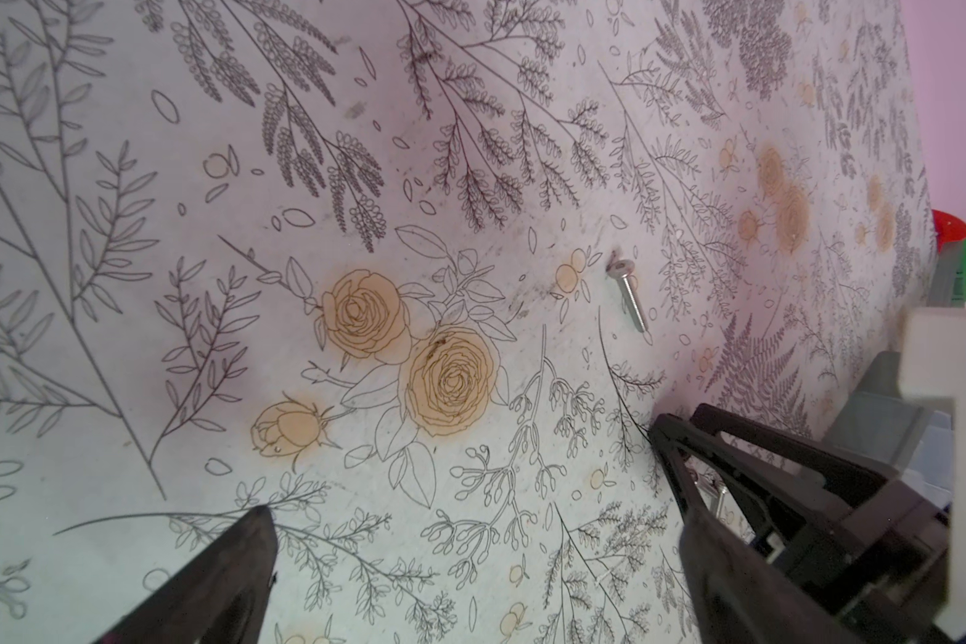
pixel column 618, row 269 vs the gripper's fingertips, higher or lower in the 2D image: Higher.
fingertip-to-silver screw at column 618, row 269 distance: 12 cm.
